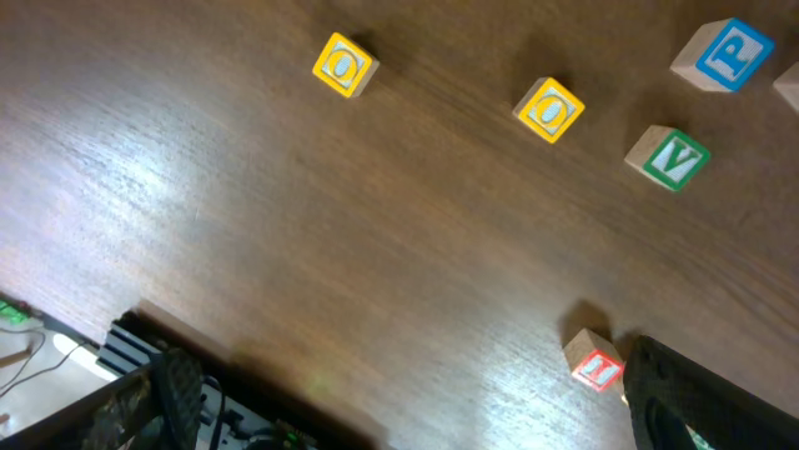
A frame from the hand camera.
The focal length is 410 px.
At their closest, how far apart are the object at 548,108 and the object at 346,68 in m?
0.093

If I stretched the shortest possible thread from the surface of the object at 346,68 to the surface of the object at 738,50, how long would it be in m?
0.191

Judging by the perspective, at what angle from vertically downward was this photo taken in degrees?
20

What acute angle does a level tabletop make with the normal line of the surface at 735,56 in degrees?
90

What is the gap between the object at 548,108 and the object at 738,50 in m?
0.065

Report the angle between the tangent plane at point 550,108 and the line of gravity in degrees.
89

